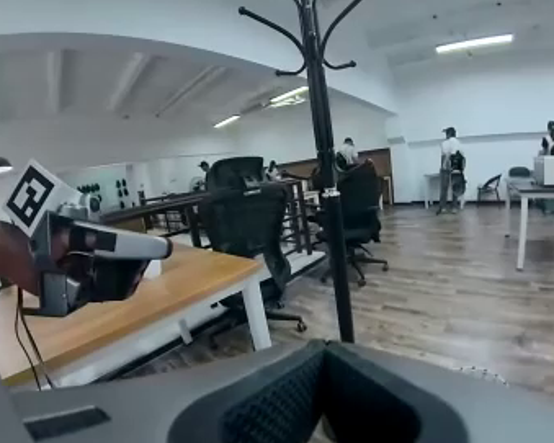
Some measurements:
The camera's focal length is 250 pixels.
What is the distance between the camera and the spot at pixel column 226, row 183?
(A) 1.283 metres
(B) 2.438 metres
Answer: A
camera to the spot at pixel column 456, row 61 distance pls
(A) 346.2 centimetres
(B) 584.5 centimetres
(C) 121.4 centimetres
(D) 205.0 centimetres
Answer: A
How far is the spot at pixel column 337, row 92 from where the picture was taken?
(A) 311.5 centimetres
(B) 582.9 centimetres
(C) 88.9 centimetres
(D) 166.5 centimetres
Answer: A
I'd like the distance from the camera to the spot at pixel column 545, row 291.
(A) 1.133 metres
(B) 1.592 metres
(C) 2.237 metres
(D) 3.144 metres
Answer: A
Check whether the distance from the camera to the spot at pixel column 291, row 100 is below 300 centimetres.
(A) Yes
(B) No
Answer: B
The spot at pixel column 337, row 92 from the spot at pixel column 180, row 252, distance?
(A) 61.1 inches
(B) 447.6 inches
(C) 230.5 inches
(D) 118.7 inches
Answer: D
